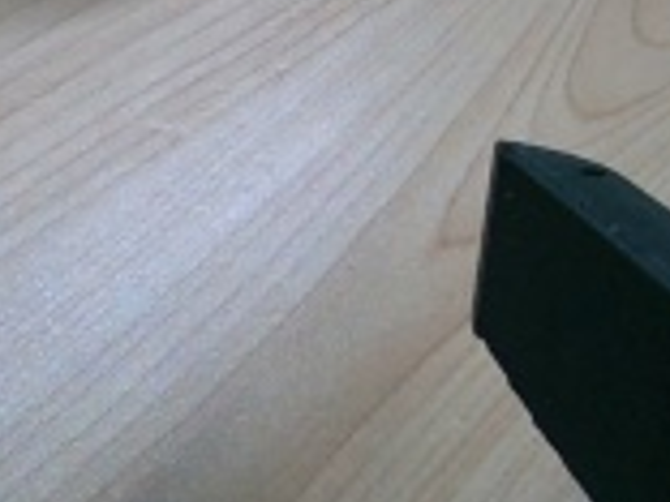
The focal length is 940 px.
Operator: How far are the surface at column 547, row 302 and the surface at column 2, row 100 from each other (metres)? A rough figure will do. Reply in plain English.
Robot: A straight line from the surface at column 547, row 302 to the surface at column 2, row 100 would be 0.12 metres long.
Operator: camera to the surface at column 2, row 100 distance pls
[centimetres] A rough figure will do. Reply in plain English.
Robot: The estimated depth of the surface at column 2, row 100 from the camera is 17 centimetres.
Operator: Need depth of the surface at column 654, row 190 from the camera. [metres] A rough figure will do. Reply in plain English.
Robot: Seen from the camera, the surface at column 654, row 190 lies at a depth of 0.19 metres.
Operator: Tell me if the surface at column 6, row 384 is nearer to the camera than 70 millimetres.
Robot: no
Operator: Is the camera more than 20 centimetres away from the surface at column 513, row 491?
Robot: no
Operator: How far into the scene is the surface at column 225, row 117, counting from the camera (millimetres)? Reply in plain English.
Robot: In this image, the depth of the surface at column 225, row 117 is roughly 179 millimetres.
